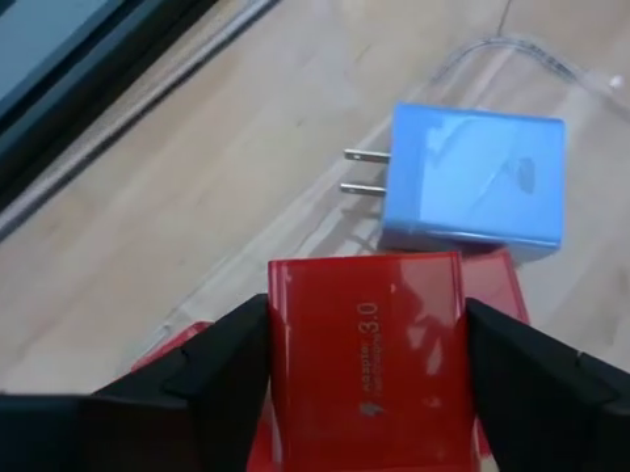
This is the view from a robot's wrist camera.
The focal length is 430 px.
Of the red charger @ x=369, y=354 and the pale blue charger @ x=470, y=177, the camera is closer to the red charger.
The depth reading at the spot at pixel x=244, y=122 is 17.7 cm.
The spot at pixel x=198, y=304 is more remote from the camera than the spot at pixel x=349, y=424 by 7.1 cm.
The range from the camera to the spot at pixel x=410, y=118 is 14.1 cm.
